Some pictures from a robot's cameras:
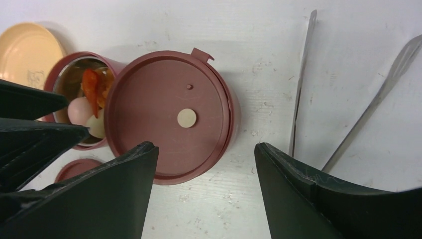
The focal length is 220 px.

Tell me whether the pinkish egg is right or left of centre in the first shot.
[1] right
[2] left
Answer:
2
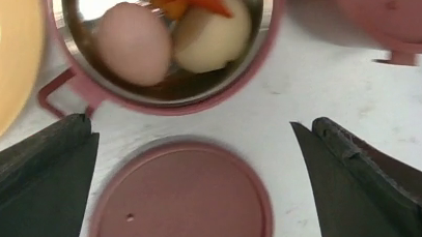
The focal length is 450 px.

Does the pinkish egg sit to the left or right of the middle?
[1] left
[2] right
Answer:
1
